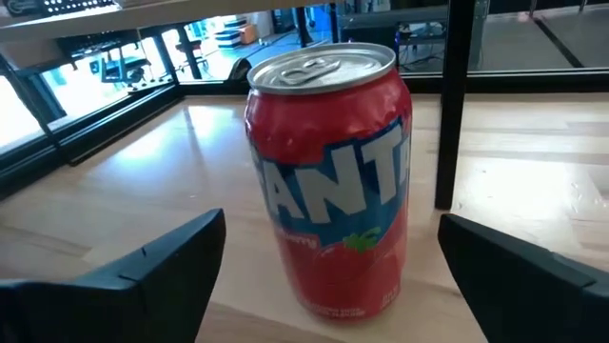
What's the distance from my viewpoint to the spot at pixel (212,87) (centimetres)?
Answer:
49.7 cm
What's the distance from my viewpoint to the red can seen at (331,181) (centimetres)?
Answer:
10.9 cm
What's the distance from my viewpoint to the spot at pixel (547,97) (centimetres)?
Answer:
32.8 cm
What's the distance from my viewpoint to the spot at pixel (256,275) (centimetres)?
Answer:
19.2 cm
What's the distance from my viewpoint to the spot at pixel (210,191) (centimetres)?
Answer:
27.7 cm
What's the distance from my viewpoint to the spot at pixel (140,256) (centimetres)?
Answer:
6.8 cm
